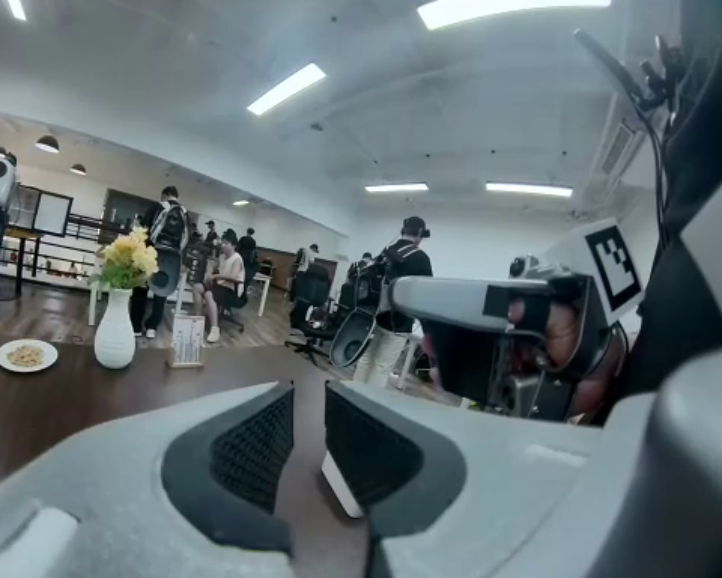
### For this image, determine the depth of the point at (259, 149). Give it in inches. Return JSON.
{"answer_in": 130}

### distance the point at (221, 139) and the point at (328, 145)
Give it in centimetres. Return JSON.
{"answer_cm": 193}

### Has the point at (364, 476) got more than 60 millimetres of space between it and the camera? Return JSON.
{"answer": true}

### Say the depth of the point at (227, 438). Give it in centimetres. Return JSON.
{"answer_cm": 6}

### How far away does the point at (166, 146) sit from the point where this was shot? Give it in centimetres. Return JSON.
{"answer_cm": 206}

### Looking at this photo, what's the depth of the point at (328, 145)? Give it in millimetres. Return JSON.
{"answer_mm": 3743}

